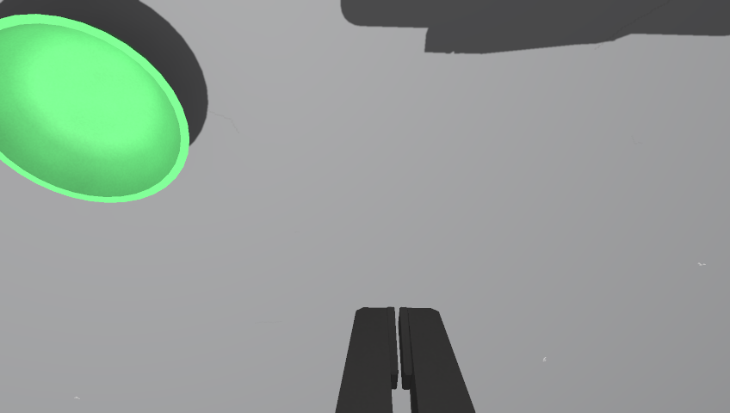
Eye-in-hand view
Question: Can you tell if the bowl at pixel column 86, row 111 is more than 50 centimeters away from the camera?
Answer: No.

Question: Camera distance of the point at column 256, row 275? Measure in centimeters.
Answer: ~28.3 centimeters.

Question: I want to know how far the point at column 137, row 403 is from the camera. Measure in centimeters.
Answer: ~37.1 centimeters.

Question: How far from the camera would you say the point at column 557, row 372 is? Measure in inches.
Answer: ~13.4 inches.

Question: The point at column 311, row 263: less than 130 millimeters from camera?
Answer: No.

